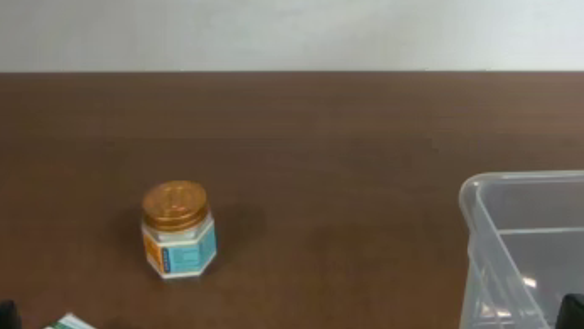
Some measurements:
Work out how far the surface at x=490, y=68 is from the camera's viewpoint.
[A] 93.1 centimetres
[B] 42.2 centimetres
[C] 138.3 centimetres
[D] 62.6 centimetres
[D] 62.6 centimetres
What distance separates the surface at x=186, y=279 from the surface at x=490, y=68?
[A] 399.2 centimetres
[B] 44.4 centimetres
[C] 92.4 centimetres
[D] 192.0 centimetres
[B] 44.4 centimetres
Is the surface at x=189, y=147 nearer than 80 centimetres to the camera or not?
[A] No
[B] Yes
[B] Yes
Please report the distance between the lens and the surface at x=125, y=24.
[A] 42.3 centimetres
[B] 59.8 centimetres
[B] 59.8 centimetres
